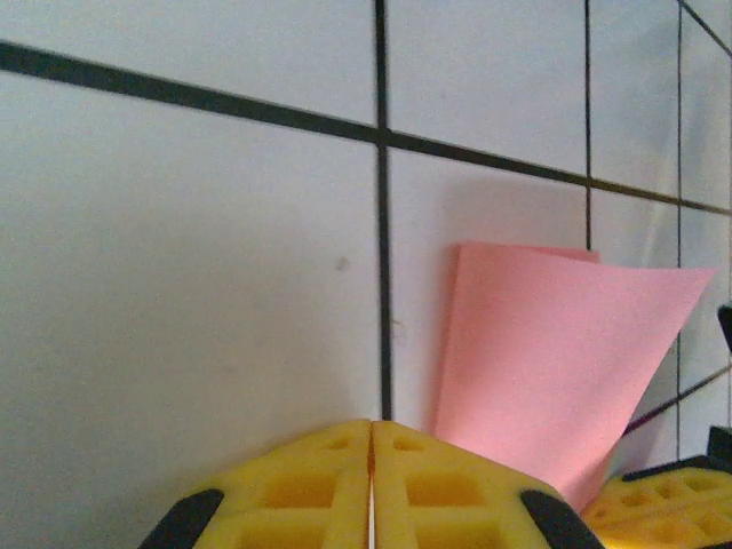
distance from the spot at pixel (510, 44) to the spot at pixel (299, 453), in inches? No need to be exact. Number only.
5
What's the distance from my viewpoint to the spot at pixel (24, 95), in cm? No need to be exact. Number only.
6
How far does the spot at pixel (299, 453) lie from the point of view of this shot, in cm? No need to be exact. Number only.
8
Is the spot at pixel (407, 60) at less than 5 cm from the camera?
No.
